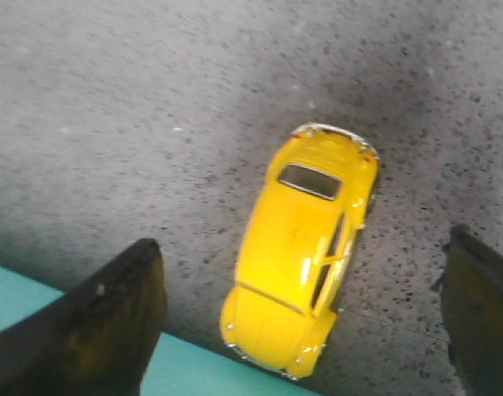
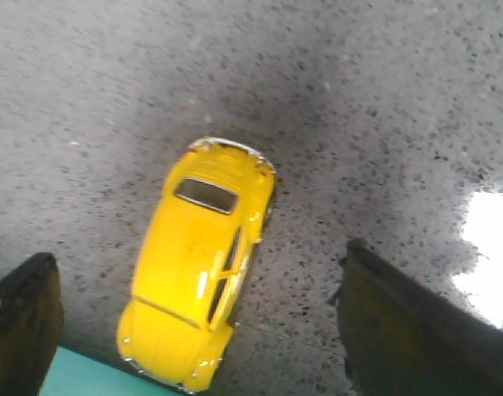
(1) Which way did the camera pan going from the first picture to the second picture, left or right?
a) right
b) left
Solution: a
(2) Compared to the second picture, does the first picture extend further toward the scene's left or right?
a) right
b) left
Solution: b
